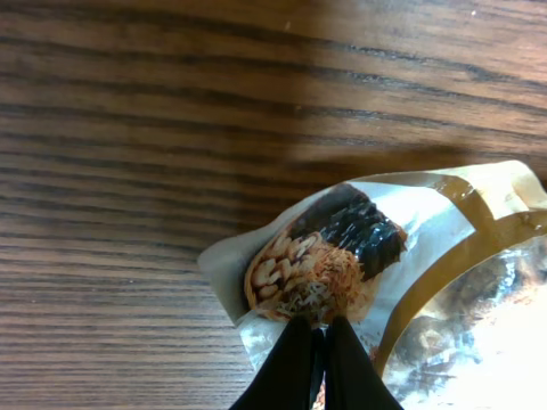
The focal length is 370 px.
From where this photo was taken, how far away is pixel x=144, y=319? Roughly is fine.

I'd estimate 100 mm.

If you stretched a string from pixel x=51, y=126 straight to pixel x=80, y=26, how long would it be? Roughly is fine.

Roughly 20 mm in a straight line.

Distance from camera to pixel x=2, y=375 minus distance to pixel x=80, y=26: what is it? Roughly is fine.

44 mm.

